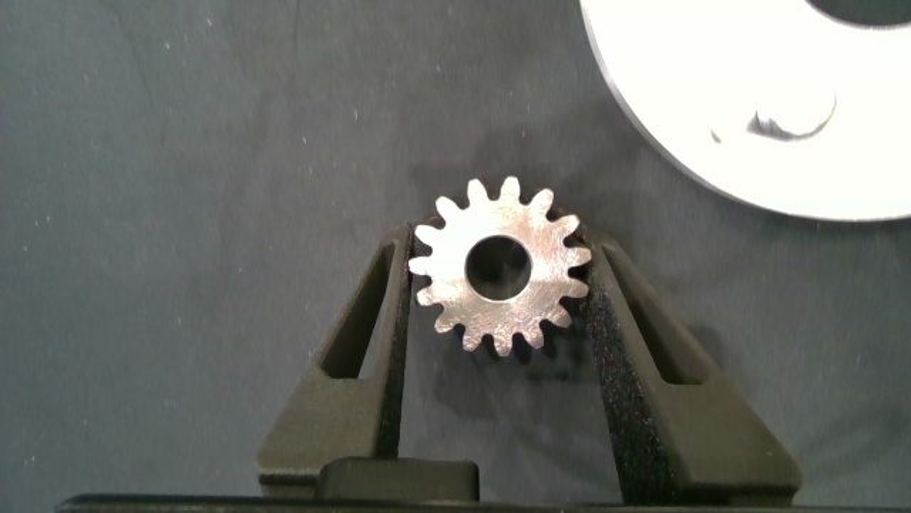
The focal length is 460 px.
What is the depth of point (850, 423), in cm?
13.1
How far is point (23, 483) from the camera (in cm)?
16.0
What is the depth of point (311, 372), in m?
0.077
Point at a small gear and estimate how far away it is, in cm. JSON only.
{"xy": [504, 278], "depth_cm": 12.8}
